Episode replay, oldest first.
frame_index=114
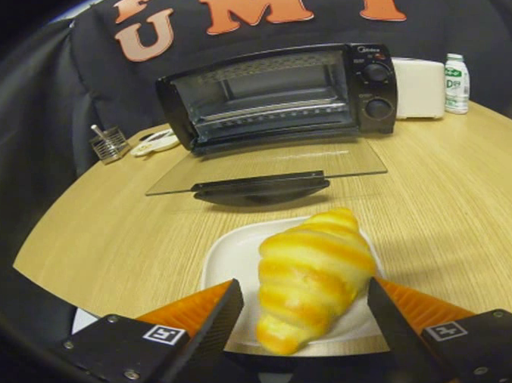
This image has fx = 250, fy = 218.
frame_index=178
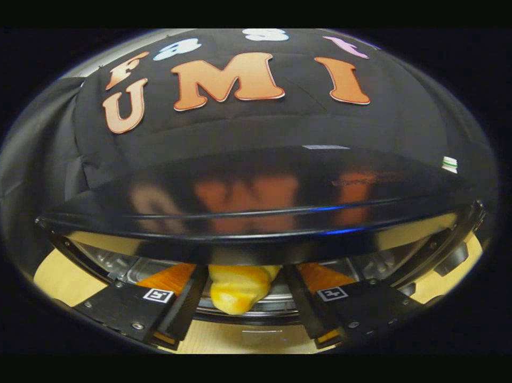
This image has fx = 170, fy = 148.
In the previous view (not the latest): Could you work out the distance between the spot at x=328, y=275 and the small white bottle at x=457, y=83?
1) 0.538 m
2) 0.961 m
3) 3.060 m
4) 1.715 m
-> 1
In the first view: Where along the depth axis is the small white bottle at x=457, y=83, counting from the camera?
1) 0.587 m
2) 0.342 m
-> 2
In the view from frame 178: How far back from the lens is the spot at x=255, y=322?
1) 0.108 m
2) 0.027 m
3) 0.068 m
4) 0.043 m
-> 1
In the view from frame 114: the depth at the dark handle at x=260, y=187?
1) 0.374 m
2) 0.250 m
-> 2
